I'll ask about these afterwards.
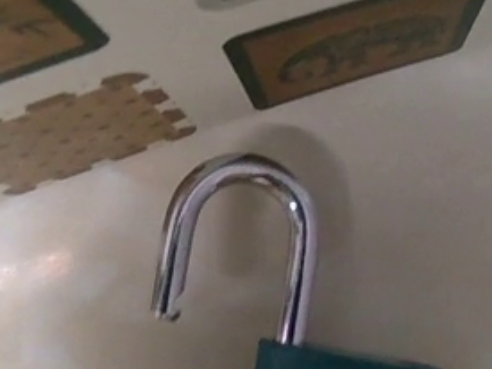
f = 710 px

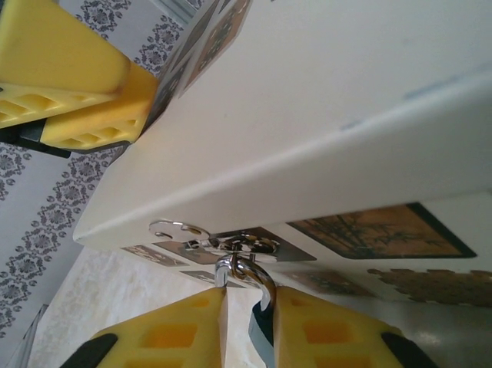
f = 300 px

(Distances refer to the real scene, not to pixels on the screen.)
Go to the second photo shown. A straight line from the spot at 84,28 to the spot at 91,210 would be 8.1 cm long.
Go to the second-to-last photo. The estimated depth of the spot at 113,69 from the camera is 7.1 cm.
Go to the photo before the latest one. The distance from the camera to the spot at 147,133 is 9.6 cm.
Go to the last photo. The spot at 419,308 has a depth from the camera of 9.3 cm.
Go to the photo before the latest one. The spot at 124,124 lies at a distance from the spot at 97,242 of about 2.3 cm.
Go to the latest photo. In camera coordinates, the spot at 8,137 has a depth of 14.0 cm.
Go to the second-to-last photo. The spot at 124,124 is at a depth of 8.9 cm.
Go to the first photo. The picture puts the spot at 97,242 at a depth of 10.4 cm.
